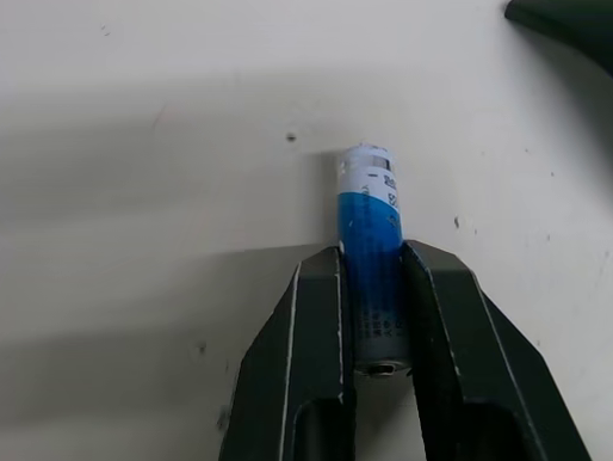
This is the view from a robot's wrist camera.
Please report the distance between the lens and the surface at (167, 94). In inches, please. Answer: roughly 4.8 inches
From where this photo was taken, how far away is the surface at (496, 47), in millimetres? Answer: roughly 140 millimetres
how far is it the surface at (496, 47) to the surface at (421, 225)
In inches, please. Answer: roughly 2.8 inches
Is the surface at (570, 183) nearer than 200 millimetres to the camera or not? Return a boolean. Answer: true
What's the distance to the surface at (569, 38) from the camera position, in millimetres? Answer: roughly 140 millimetres
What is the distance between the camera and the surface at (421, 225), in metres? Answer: roughly 0.106 metres
